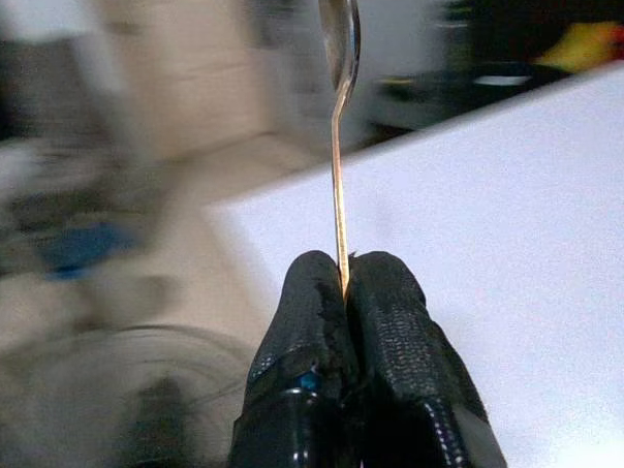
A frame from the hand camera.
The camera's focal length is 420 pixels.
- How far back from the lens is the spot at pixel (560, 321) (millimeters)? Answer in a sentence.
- The z-distance from the camera to the spot at pixel (560, 321) is 265 mm.
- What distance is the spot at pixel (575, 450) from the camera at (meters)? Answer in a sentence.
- Along the camera's viewing axis, the spot at pixel (575, 450) is 0.197 m out.
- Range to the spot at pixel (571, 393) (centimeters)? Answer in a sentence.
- Seen from the camera, the spot at pixel (571, 393) lies at a depth of 22.2 cm.
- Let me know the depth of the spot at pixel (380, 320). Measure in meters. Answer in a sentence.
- The spot at pixel (380, 320) has a depth from the camera of 0.068 m.
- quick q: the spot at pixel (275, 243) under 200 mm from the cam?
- No.
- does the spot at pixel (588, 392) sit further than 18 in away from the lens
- No.
